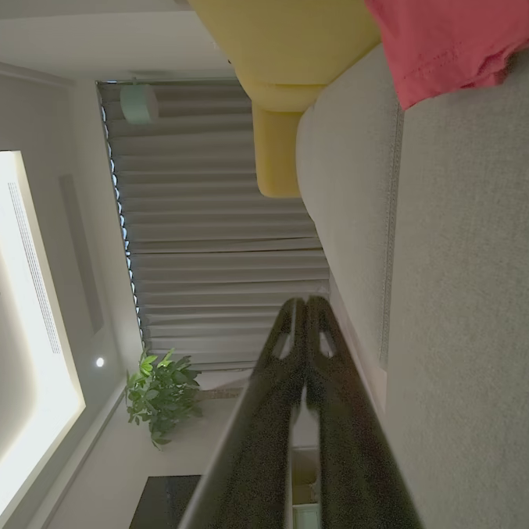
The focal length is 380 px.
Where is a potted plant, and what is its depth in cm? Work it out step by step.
Pixel: (162, 396)
Edge pixels: (126, 402), (198, 395)
Apparent size = sqrt((198 - 126)**2 + (402 - 395)**2) = 72 px
True size ~ 62.0 cm
Depth = focal length * true size / apparent size = 380 * 62.0 / 72 = 327.2 cm
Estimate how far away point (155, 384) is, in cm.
338.0
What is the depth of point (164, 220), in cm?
374.4
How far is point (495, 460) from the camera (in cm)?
19.9
